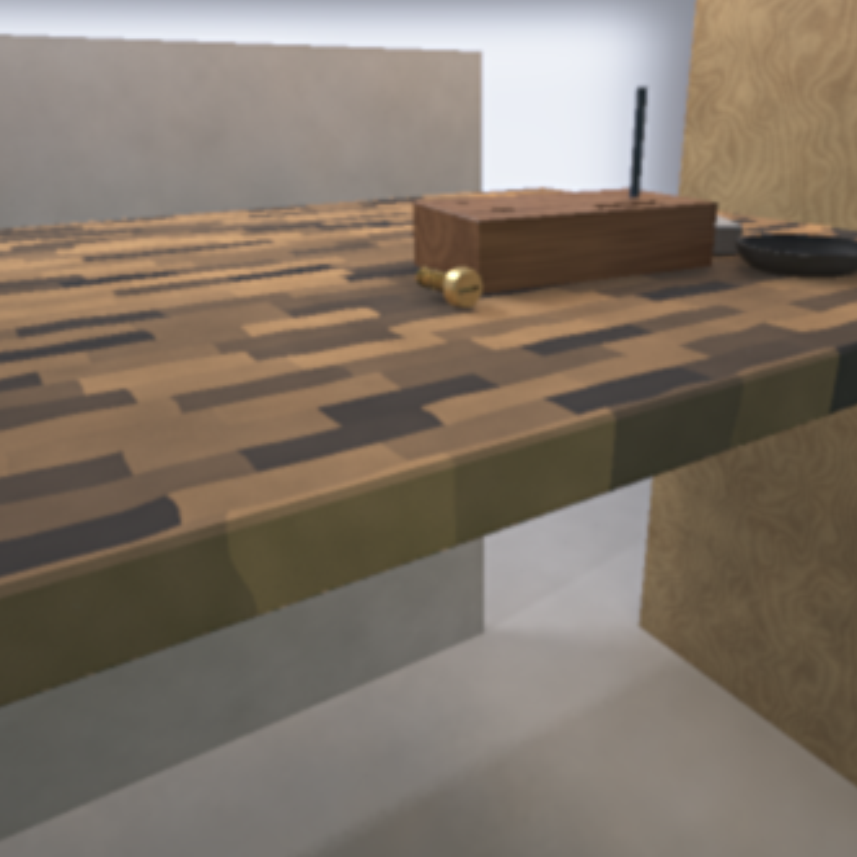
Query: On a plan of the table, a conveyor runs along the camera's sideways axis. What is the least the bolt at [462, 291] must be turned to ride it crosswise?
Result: 36 degrees
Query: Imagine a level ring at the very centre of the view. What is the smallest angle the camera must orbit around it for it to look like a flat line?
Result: 23 degrees
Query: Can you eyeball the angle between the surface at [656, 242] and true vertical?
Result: 0 degrees
